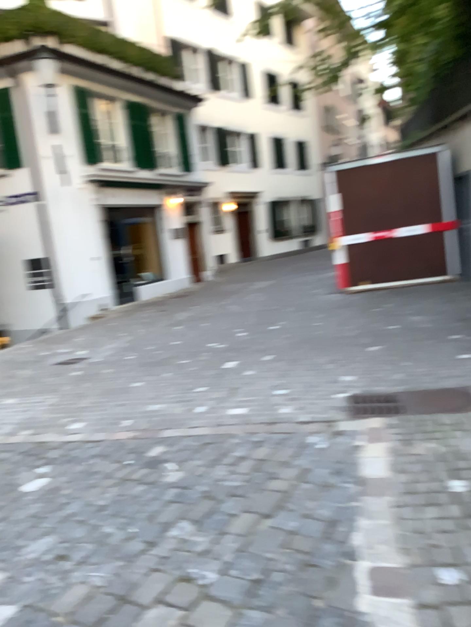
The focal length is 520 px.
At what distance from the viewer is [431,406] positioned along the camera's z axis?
3.77m

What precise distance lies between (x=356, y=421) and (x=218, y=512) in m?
1.41

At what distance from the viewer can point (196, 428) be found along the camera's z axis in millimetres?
3928

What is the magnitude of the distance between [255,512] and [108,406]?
7.99ft

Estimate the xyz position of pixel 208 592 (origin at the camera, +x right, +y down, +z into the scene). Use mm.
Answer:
(-103, 1140, 2059)

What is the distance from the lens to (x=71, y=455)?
12.1 feet

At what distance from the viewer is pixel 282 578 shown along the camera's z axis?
6.88 feet

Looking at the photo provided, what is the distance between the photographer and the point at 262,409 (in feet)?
13.7

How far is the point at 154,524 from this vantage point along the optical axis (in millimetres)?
2609

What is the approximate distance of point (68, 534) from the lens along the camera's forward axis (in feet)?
8.61

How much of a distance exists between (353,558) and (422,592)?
314 millimetres

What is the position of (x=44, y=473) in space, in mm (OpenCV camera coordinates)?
(-1268, 1109, 3451)

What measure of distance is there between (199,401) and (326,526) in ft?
7.43

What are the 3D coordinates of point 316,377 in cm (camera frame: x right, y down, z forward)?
(76, 65, 477)

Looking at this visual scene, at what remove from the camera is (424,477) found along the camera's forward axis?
9.04 feet

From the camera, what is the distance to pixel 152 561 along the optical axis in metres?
2.30
